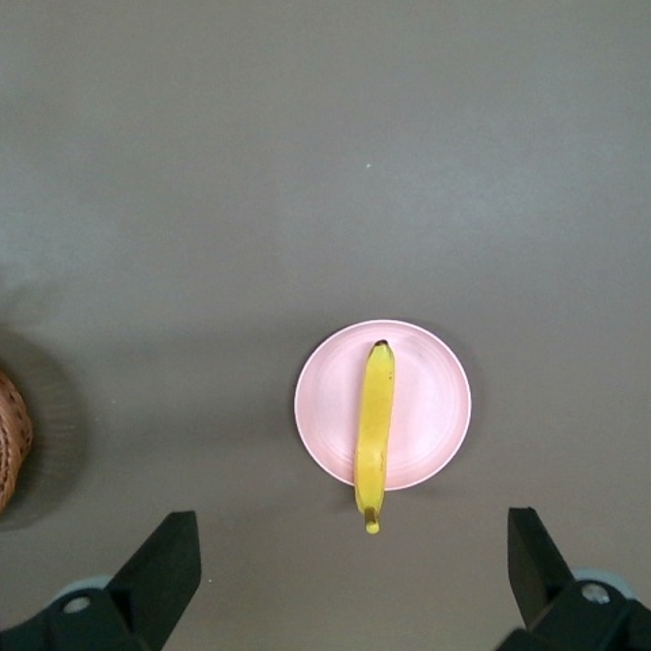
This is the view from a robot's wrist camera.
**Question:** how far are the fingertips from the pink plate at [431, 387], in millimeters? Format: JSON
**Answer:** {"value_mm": 441}

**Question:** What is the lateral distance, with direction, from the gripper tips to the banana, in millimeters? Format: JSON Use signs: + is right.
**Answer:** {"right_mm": 3}

